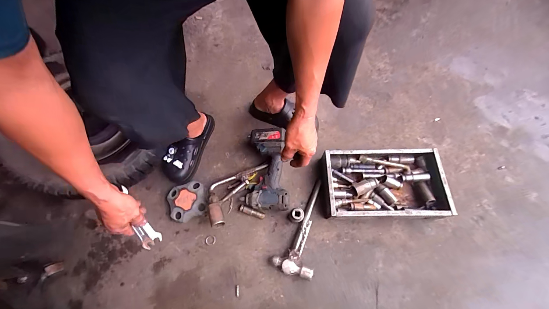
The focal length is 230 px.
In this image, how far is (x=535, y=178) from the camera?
0.830 meters

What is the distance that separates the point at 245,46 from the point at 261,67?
0.134 metres

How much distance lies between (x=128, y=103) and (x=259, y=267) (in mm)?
535

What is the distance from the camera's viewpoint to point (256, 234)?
0.702 m

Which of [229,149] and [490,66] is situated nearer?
[229,149]

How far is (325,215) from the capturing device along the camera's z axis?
2.438ft

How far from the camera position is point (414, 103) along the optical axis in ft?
2.951

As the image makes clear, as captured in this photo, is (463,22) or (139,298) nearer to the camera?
(139,298)

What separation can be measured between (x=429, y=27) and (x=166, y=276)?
4.729 feet

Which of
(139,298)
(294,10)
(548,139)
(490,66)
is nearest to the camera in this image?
(294,10)

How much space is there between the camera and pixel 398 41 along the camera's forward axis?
3.463 feet

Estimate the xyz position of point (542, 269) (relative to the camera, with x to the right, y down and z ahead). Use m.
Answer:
(0.779, 0.333, 0.676)

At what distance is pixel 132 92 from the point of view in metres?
0.389

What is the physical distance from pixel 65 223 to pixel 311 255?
742 millimetres

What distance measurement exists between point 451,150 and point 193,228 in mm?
898

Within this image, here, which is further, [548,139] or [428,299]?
[548,139]

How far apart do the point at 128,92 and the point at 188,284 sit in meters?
0.537

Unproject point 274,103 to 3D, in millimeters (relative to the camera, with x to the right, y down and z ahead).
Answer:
(-1, -160, 729)

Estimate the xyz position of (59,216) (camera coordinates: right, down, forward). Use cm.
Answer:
(-64.8, 18.7, 69.9)

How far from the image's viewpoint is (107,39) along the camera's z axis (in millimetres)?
349

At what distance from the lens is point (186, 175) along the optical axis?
72.0cm

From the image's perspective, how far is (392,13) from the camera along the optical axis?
1.042m

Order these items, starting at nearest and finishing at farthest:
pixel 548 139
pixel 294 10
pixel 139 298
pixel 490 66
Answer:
pixel 294 10
pixel 139 298
pixel 548 139
pixel 490 66
